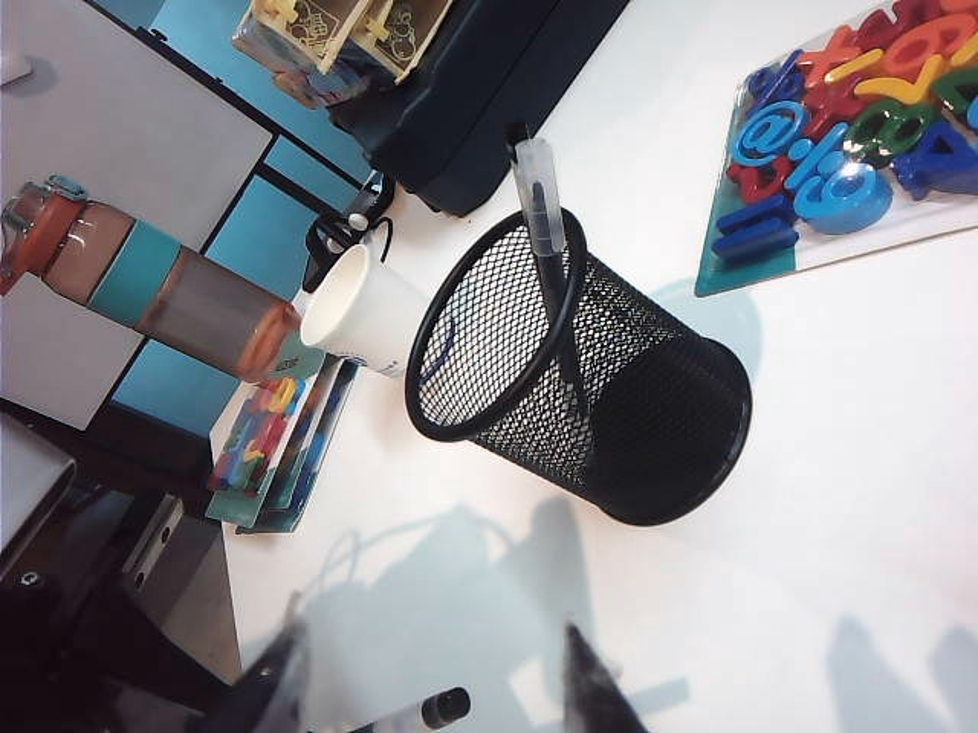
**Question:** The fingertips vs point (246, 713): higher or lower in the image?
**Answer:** Higher

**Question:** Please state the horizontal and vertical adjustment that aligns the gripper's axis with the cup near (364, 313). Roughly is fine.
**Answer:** 0.07 metres to the left, 0.10 metres down

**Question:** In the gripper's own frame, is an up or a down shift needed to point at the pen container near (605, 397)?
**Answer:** Down

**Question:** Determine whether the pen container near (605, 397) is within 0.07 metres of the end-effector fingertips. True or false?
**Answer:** False

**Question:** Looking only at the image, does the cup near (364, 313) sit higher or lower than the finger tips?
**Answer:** Higher

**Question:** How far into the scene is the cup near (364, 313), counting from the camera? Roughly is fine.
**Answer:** About 0.40 metres

